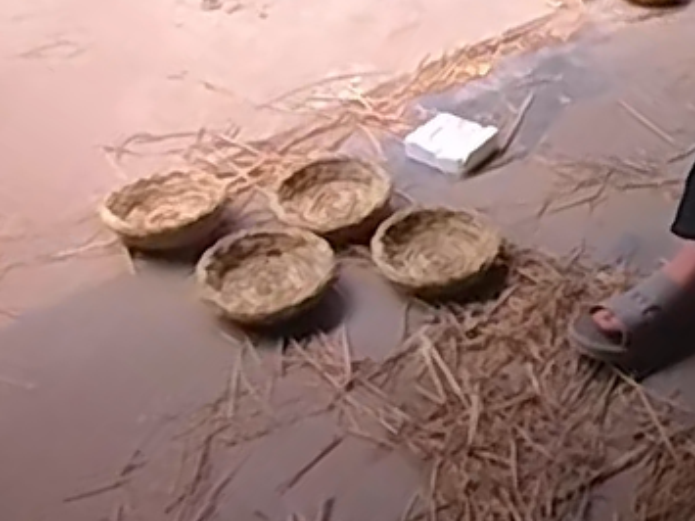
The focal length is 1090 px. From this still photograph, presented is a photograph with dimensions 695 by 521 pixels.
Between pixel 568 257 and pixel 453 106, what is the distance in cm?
49.2

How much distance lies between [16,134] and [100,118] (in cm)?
17.0

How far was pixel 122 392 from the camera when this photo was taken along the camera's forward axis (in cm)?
148.3

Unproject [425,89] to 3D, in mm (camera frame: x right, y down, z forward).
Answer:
(150, -329, 2093)

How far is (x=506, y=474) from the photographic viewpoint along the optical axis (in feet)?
4.22

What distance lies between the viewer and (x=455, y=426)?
4.455ft

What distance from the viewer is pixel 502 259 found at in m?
1.59

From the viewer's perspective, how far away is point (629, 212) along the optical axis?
170.6 centimetres

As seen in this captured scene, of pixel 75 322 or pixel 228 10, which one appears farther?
pixel 228 10

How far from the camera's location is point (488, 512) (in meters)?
1.25

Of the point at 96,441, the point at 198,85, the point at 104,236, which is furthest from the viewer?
the point at 198,85

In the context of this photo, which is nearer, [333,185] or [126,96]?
[333,185]

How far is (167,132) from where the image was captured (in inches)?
82.03

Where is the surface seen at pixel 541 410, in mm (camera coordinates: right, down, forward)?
(243, 189, 1361)

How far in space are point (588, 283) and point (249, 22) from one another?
116.1cm

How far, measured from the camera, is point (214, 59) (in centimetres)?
228.8

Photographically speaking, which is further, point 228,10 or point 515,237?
point 228,10

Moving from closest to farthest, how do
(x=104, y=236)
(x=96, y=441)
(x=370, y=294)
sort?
(x=96, y=441), (x=370, y=294), (x=104, y=236)

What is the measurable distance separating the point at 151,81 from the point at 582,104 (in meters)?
0.83

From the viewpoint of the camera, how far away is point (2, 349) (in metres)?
1.61

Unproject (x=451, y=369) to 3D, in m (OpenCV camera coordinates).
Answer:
(0.137, 0.143, 1.438)

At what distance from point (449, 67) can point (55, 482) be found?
3.798 feet

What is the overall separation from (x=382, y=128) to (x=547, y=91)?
1.079ft
